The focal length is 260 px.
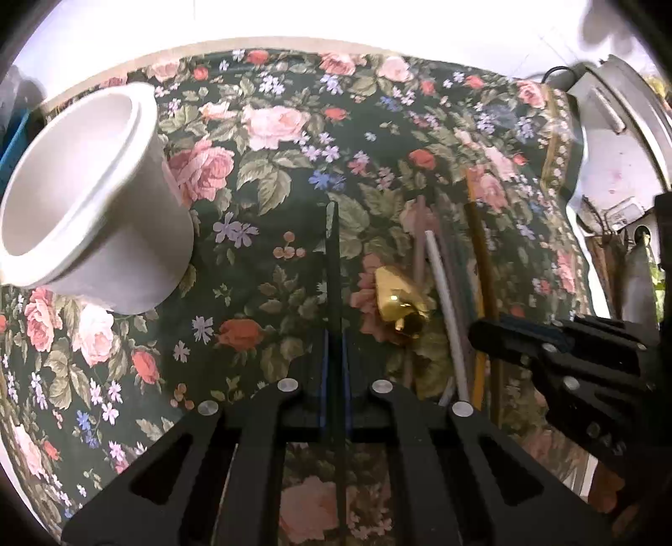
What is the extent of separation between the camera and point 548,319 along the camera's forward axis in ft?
0.594

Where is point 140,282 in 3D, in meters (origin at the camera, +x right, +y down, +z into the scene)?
(-0.089, 0.005, 0.093)

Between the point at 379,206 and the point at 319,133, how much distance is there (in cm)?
7.8

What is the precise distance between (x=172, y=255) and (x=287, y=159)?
0.105 m

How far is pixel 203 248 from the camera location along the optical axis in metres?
0.139

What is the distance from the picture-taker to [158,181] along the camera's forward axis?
7.8 cm

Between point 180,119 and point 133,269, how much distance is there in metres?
0.159

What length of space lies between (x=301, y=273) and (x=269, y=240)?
0.028 m

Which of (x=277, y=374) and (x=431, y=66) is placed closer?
(x=277, y=374)

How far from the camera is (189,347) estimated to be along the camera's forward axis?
12.0 cm

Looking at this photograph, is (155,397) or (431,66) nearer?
(155,397)

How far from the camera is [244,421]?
0.213 feet

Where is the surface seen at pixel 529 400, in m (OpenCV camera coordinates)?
(0.166, 0.112, 0.154)

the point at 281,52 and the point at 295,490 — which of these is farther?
the point at 281,52

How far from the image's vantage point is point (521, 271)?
0.185 meters

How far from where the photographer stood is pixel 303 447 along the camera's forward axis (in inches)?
4.63

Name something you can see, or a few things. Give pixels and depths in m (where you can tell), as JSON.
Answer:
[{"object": "floral tablecloth", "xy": [294, 126], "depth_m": 0.182}, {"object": "white cup", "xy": [93, 210]}, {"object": "gold spoon", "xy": [399, 298], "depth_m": 0.152}, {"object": "thin black stick", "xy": [333, 261], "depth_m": 0.137}, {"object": "white stick", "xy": [445, 315], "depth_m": 0.162}, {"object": "metal appliance", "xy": [622, 126]}]

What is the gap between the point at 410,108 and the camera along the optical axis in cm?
23.1
